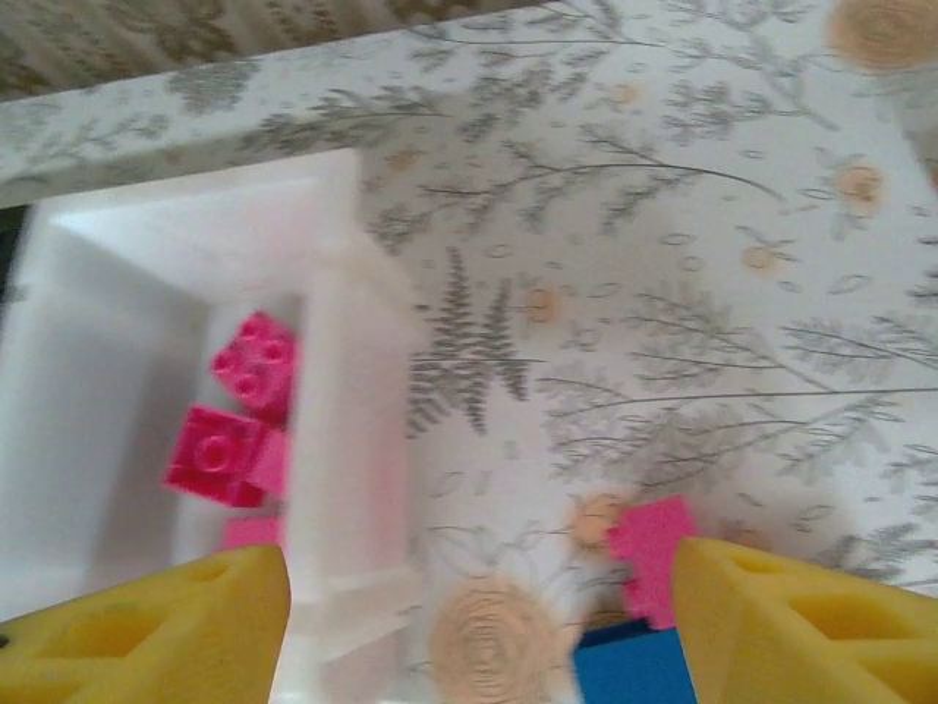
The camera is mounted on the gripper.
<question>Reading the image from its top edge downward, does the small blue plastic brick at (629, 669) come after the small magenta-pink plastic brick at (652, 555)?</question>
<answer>yes</answer>
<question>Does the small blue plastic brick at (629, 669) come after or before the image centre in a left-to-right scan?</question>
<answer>after</answer>
